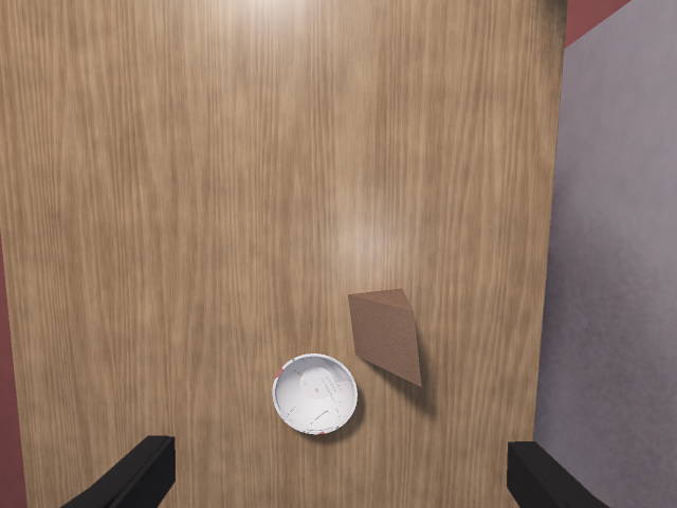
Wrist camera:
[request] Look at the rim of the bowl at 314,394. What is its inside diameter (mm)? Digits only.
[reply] 99
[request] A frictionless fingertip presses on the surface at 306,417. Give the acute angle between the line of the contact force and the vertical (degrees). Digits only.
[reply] 49
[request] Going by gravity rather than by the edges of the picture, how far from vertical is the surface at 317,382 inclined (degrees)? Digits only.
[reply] 90
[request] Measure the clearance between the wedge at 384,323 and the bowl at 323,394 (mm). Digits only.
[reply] 26
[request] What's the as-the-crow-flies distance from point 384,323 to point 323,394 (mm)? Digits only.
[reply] 149
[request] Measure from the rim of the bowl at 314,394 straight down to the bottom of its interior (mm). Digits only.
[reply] 31
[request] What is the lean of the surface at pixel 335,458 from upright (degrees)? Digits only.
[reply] 90
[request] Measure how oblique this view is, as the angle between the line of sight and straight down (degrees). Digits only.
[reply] 8
